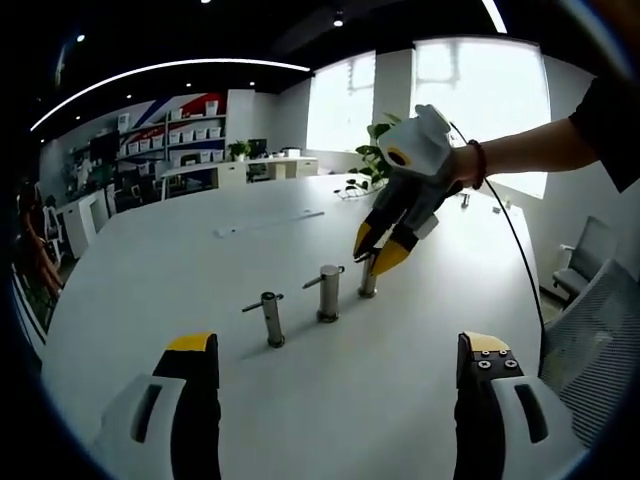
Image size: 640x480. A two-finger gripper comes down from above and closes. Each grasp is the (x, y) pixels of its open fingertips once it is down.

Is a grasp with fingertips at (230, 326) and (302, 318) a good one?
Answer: Yes

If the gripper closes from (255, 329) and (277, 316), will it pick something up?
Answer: No

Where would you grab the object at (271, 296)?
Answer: [[240, 343], [290, 304]]

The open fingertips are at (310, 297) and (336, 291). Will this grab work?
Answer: No

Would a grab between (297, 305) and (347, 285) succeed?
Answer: Yes

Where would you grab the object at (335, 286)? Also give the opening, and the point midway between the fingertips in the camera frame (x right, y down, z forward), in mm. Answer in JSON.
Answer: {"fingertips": [[294, 299], [350, 289]], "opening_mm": 63, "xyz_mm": [-10, 54, 221]}

